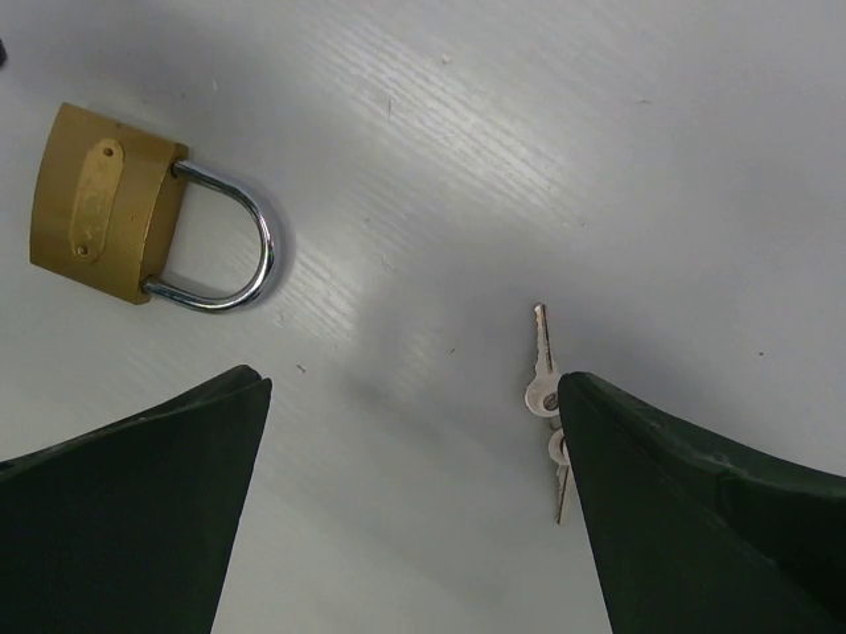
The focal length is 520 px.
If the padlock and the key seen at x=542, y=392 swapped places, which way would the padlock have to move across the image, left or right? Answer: right
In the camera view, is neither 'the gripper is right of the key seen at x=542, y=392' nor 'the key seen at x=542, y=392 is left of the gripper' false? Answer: no
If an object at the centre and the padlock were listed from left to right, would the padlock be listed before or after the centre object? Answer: before
